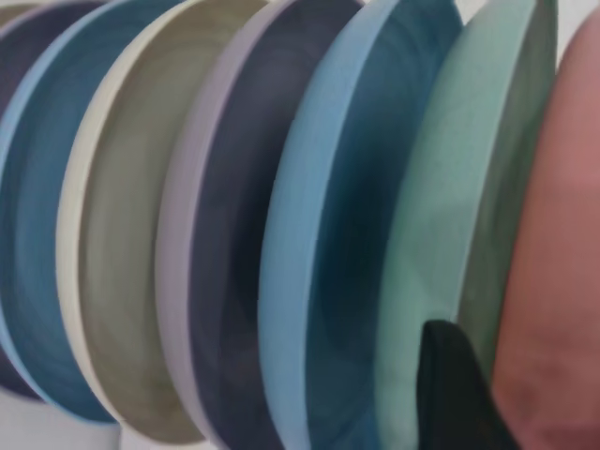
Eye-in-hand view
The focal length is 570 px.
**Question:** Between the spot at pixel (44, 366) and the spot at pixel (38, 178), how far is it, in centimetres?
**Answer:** 7.1 cm

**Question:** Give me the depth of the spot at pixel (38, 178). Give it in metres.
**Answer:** 0.214 m

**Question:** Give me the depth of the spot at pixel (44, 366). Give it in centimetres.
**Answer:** 22.1 cm

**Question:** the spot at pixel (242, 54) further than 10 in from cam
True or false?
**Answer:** false

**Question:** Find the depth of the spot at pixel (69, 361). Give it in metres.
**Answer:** 0.234 m

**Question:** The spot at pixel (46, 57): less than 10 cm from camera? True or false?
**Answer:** false

